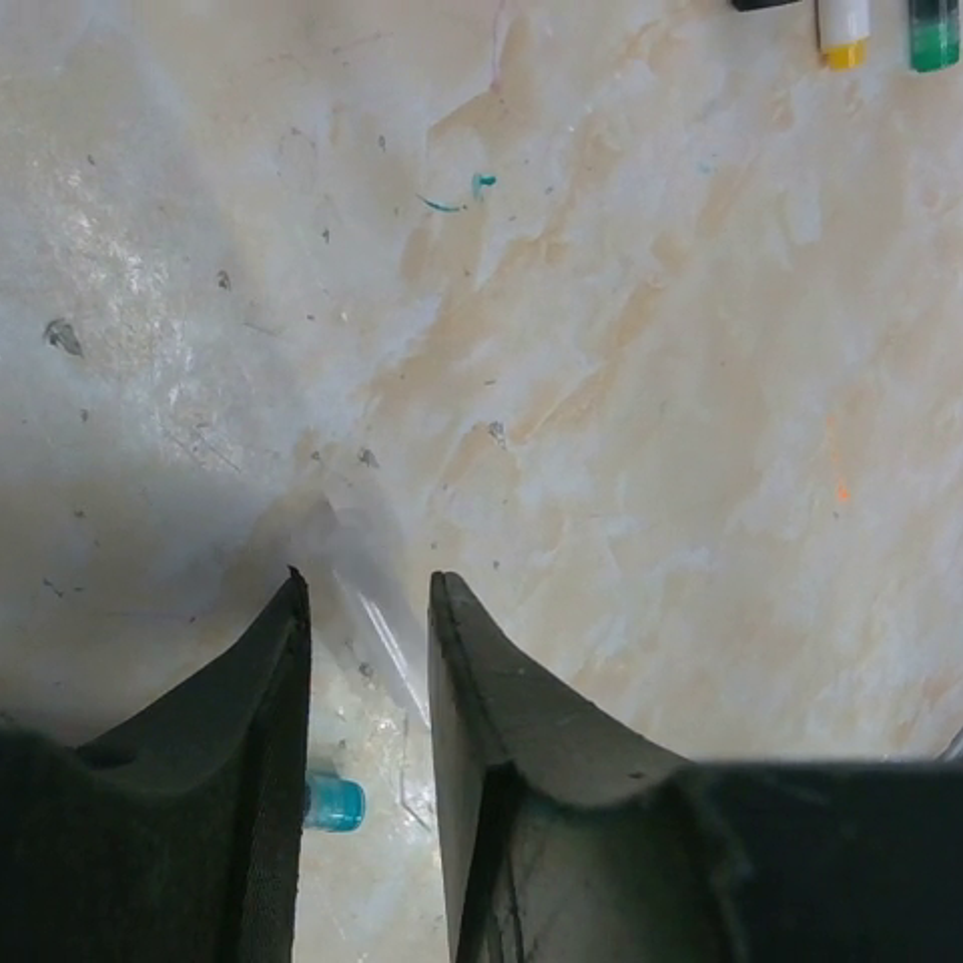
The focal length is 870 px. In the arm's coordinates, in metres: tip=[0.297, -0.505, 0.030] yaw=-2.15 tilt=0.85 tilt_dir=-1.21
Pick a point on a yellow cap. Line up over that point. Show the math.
Yellow cap: at (841, 55)
Spot straight below the gripper: (341, 576)
Gap right in the picture ≈ 0.125 m
Gap up in the picture ≈ 0.103 m
Picture right, in the arm's axes = (cos(yaw), sin(yaw)) = (cos(-2.15), sin(-2.15)) = (-0.547, -0.837)
Picture up, in the arm's axes = (-sin(yaw), cos(yaw)) = (0.837, -0.547)
Move = gap right × picture right + gap up × picture up = 0.125 × (-0.547, -0.837) + 0.103 × (0.837, -0.547) = (0.018, -0.161) m
New position = tip + move = (0.297, -0.505) + (0.018, -0.161) = (0.315, -0.666) m
Distance to move = √(0.018² + (-0.161)²) = 0.162 m
Lined up already (within 0.02 m)? 0.162 ≥ 0.02, so no
